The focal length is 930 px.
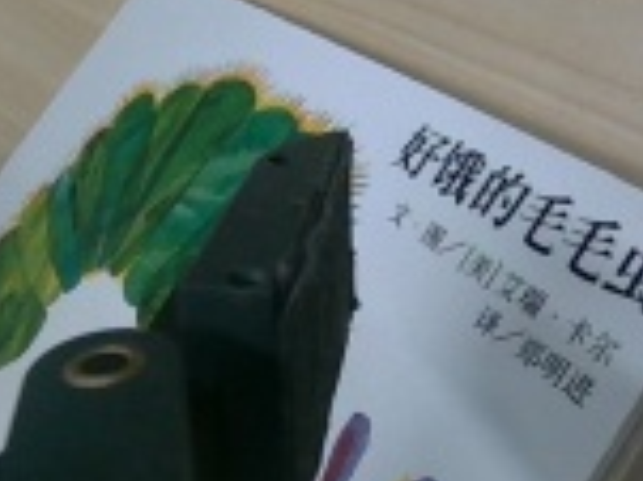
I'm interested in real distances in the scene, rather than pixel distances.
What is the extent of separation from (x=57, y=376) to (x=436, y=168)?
112 millimetres

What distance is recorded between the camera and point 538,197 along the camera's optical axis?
0.515 ft

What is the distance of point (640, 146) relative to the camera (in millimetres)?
166

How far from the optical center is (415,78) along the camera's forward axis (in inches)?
7.91

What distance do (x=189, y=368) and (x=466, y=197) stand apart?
9.9 centimetres

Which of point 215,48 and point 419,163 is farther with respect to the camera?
point 215,48

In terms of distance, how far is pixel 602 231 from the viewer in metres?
0.139

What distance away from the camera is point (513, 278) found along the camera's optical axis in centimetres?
15.1

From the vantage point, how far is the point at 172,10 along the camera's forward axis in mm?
239

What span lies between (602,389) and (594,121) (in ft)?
0.224

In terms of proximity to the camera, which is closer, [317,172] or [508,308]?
[317,172]

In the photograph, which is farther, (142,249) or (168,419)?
(142,249)

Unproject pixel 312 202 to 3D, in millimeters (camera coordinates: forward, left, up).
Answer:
(87, 1, 4)

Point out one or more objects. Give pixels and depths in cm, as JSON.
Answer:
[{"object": "book", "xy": [180, 206], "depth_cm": 20.6}]

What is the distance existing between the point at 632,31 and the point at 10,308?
0.493 feet

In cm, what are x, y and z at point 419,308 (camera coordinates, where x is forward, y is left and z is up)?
(16.3, -1.7, -1.2)

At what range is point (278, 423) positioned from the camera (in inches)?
2.99

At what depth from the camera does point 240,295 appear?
0.240 feet
